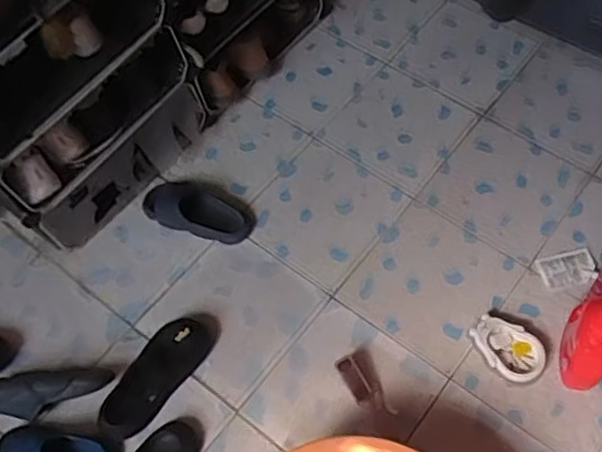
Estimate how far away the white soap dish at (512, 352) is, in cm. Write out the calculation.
Edges: (474, 323), (542, 373)
Physical size across the line of sight ~ 16.9 cm
Apparent size = sqrt((542 - 474)**2 + (373 - 323)**2) = 84 px
Focal length ~ 640 px
Distance from the camera = focal length * physical size / apparent size = 640 * 16.9 / 84 = 128.8 cm
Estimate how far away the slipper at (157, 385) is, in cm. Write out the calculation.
Edges: (203, 320), (105, 432)
Physical size across the line of sight ~ 29.2 cm
Apparent size = sqrt((203 - 105)**2 + (432 - 320)**2) = 149 px
Distance from the camera = focal length * physical size / apparent size = 640 * 29.2 / 149 = 125.4 cm
